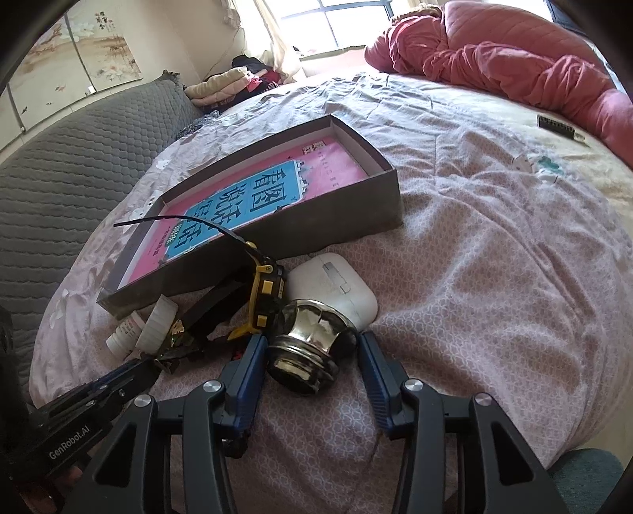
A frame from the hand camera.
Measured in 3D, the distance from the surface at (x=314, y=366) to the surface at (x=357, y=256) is 7.9 centimeters.
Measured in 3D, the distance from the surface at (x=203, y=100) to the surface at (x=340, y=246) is 202.2 centimeters.
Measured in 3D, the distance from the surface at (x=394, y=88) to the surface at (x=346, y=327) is 60.3 centimeters.
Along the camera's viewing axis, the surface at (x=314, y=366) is 9.8 centimeters out.
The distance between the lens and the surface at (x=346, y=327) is 10.9 centimeters.
